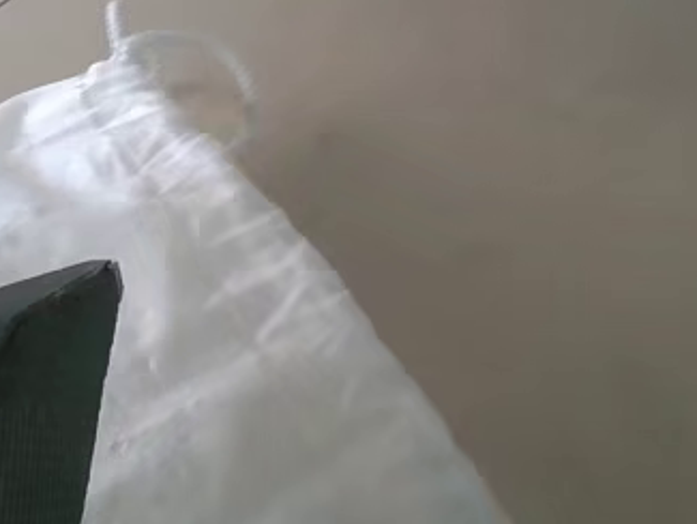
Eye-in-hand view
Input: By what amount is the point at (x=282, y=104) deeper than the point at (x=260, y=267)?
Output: 1.4 inches.
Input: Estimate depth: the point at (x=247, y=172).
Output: 7.1 inches.
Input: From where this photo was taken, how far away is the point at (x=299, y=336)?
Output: 5.9 inches.
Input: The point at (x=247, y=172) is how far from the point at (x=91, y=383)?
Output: 3.7 inches.
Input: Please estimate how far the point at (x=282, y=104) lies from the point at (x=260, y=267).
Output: 2.1 inches.
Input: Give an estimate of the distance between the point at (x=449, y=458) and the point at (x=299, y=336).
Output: 1.4 inches.
